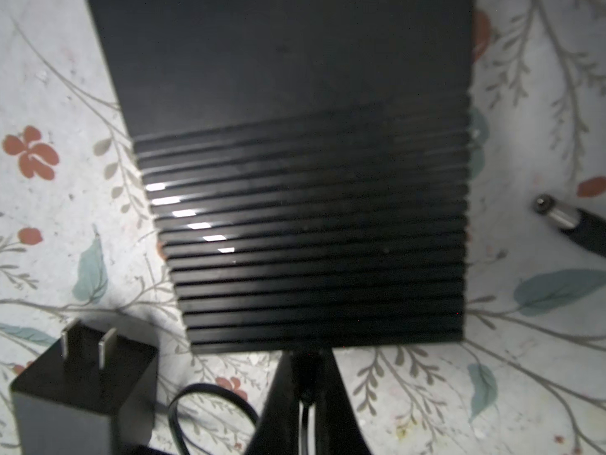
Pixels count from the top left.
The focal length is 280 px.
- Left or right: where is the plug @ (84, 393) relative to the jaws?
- Hmm, left.
